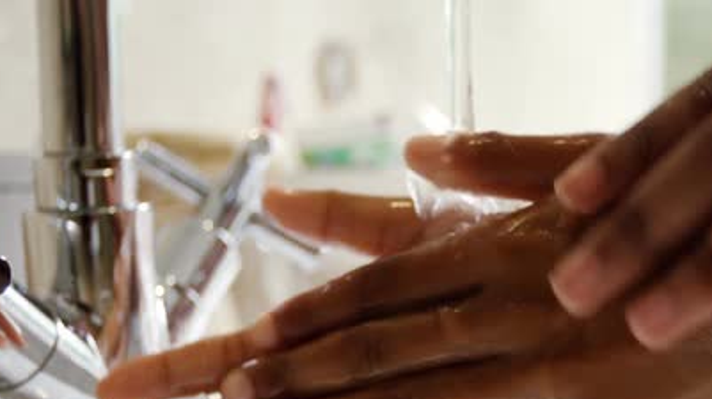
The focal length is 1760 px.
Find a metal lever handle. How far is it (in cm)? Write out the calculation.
Pixel: (203, 188)
Edges: (137, 142), (320, 252)
Apparent size = sqrt((320 - 137)**2 + (252 - 142)**2) = 214 px
Real size ~ 6.6 cm
Depth = focal length * real size / apparent size = 1760 * 6.6 / 214 = 54.3 cm
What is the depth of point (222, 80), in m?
0.74
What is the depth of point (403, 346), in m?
0.43
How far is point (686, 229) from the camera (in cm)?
37.9
